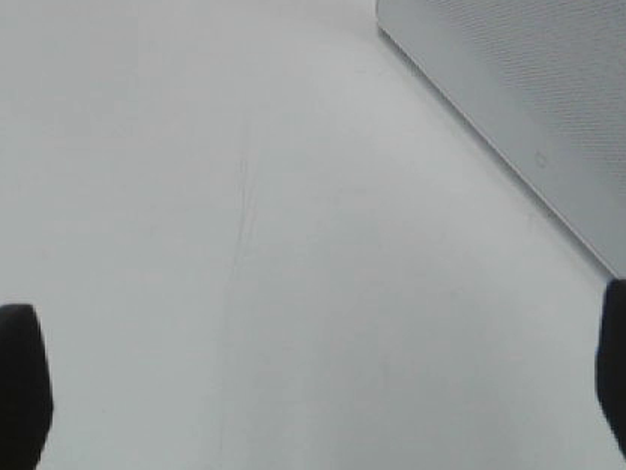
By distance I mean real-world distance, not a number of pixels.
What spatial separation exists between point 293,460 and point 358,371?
2.15 inches

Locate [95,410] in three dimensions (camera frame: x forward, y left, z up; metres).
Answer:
(0.379, 0.107, -0.086)

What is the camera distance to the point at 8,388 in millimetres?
110

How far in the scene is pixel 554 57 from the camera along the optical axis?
14.93 inches

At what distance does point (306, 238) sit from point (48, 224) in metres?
0.153

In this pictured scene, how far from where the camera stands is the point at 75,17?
0.558 meters

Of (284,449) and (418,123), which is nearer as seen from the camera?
(284,449)

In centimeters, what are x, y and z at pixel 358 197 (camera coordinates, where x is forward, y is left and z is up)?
(45.6, -2.8, 2.3)

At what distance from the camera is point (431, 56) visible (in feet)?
1.607

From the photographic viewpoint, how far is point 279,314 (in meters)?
0.409

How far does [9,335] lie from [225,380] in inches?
11.18

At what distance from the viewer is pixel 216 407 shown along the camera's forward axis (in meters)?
0.380

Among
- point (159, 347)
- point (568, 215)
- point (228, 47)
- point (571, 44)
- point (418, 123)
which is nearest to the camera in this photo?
point (571, 44)

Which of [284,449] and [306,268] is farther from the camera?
[306,268]

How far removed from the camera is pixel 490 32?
0.419 meters

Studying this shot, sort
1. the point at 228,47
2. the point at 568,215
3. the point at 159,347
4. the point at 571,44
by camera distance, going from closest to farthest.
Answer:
the point at 571,44 < the point at 159,347 < the point at 568,215 < the point at 228,47

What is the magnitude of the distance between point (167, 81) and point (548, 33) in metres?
0.266

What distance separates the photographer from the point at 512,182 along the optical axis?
46.2 centimetres

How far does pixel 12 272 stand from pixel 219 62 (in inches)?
8.02

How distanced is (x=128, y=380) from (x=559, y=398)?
0.217 metres

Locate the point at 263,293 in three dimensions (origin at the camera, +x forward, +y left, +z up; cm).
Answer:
(41.7, 2.7, -3.2)

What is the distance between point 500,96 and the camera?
439 millimetres
